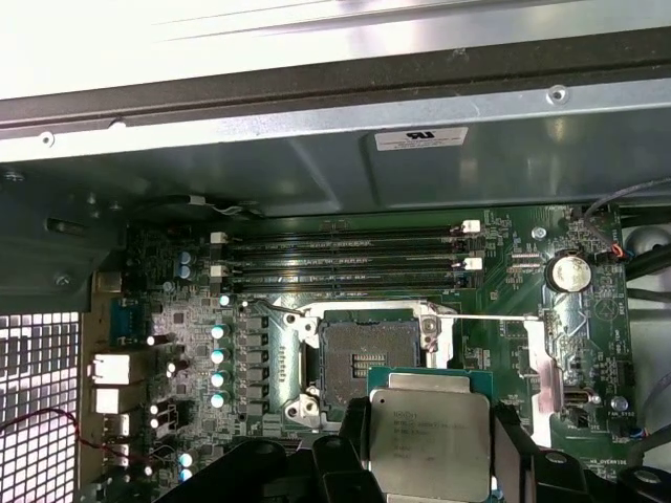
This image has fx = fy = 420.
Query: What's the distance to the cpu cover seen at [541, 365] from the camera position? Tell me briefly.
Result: That's 191 mm.
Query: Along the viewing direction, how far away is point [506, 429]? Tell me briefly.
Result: Looks like 123 mm.
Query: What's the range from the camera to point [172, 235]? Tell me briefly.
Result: Estimated at 280 mm.
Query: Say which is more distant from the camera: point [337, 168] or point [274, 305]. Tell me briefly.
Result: Point [274, 305], it's more distant.
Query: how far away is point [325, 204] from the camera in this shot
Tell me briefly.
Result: Maybe 241 mm.
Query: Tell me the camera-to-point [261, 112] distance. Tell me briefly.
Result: 112 mm or so.
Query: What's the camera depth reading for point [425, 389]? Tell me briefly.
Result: 149 mm from the camera.
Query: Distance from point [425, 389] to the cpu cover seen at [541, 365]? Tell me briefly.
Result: Roughly 76 mm.
